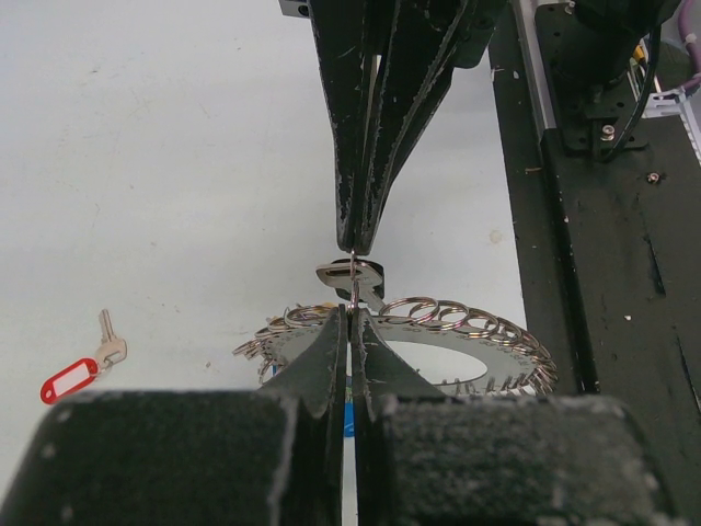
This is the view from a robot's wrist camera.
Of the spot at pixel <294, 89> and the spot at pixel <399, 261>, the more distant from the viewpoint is the spot at pixel <294, 89>.
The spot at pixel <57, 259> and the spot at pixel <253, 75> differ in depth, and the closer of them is the spot at pixel <57, 259>.
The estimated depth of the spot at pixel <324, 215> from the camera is 39 cm.
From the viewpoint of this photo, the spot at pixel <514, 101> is 44 cm away.
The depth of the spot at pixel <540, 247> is 36 cm.
